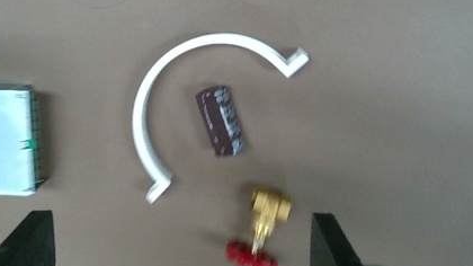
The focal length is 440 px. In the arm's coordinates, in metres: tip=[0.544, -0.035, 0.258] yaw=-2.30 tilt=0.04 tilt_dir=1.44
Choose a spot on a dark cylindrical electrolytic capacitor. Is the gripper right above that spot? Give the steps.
Dark cylindrical electrolytic capacitor: at (217, 108)
Going straight down, the gripper lands at: (206, 110)
Offset right in the image: about 0.011 m
Offset up in the image: about 0.003 m
Image right, in the arm's axes = (cos(yaw), sin(yaw)) = (cos(-2.30), sin(-2.30)) = (-0.666, -0.746)
Image up, in the arm's axes = (-sin(yaw), cos(yaw)) = (0.746, -0.666)
Move = offset right * image right + offset up * image up = 0.011 * (-0.666, -0.746) + 0.003 * (0.746, -0.666) = (-0.005, -0.010) m
Goal = tip + move = (0.544, -0.035) + (-0.005, -0.010) = (0.539, -0.045) m
Length of the move = sqrt((-0.005)^2 + (-0.010)^2) = 0.011 m
Lined up (within 0.02 m)? 0.011 < 0.02, so yes
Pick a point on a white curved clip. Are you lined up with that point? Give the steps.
White curved clip: at (289, 65)
Going straight down, the gripper lands at: (206, 110)
Offset right in the image: about 0.075 m
Offset up in the image: about 0.040 m
Image right, in the arm's axes = (cos(yaw), sin(yaw)) = (cos(-2.30), sin(-2.30)) = (-0.666, -0.746)
Image up, in the arm's axes = (-sin(yaw), cos(yaw)) = (0.746, -0.666)
Move = offset right * image right + offset up * image up = 0.075 * (-0.666, -0.746) + 0.040 * (0.746, -0.666) = (-0.020, -0.083) m
Goal = tip + move = (0.544, -0.035) + (-0.020, -0.083) = (0.524, -0.118) m
Length of the move = sqrt((-0.020)^2 + (-0.083)^2) = 0.085 m
Lined up (within 0.02 m)? 0.085 >= 0.02, so no
